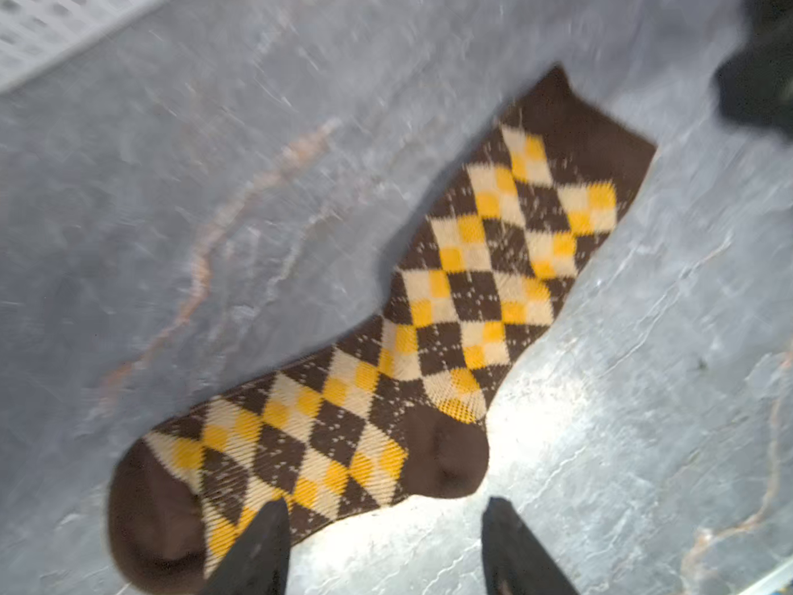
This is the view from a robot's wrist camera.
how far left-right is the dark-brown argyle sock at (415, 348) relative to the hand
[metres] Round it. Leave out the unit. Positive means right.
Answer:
+0.02
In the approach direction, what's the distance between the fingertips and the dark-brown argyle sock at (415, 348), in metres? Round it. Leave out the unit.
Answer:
0.10
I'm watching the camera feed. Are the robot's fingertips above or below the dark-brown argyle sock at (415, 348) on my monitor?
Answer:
below
